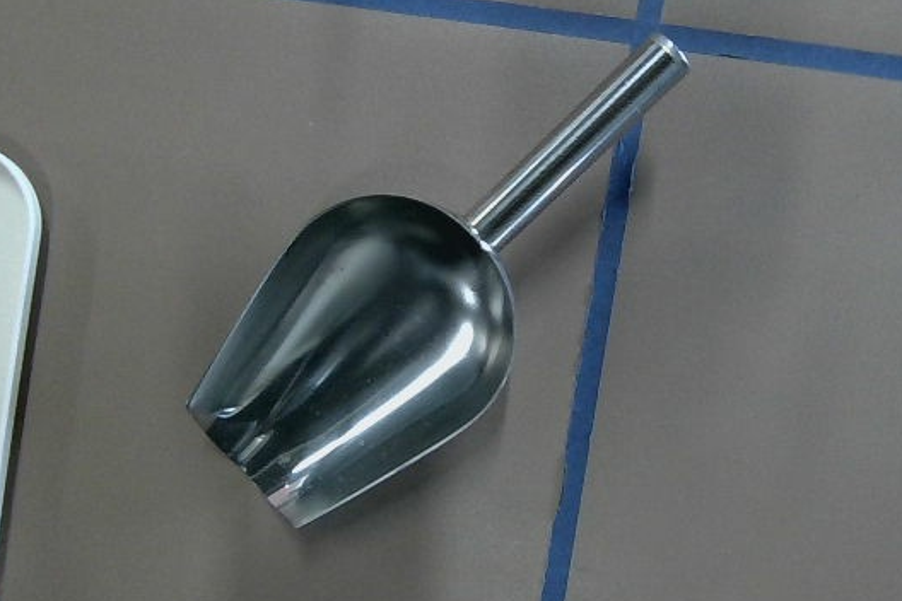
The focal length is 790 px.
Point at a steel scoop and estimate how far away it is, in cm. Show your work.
Pixel: (368, 349)
Opposite edges: (239, 465), (677, 51)
Size in pixels = √((677 - 239)² + (465 - 51)²) = 603 px
Physical size ≈ 21.8 cm
Depth = focal length × physical size / size in pixels = 790 × 21.8 / 603 = 28.6 cm
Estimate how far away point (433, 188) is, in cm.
31.1
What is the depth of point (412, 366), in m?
0.29
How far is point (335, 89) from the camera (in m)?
0.31
